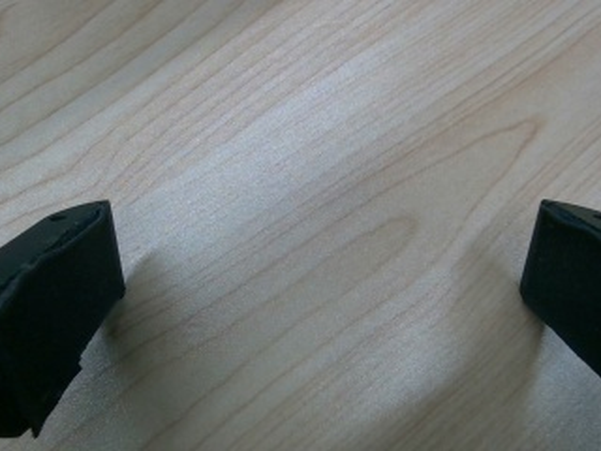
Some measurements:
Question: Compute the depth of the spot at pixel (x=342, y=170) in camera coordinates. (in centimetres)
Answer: It's about 10.7 cm away.

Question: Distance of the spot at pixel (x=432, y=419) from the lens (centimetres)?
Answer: Depth: 8.5 cm.

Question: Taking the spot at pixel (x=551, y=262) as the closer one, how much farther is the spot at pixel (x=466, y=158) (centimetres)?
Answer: 3.2 cm farther.

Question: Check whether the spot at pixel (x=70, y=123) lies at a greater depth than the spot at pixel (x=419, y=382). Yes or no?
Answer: yes

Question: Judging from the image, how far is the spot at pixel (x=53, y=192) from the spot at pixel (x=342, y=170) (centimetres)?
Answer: Around 7.5 cm, point to point.

